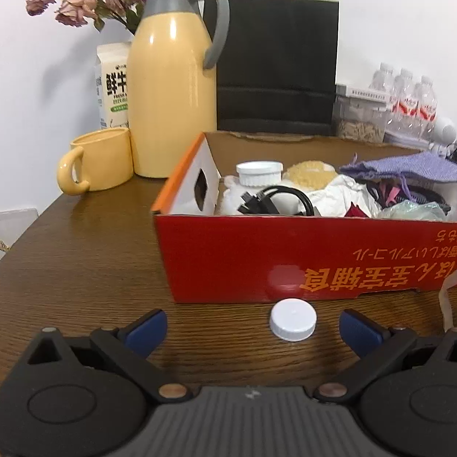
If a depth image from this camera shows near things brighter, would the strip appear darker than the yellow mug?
No

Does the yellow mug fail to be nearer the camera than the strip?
Yes

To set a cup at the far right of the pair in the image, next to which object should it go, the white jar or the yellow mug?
The white jar

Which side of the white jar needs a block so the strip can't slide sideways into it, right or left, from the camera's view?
Right

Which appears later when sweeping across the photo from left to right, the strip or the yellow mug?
The strip

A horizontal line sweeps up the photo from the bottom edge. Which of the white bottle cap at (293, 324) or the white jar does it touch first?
The white bottle cap

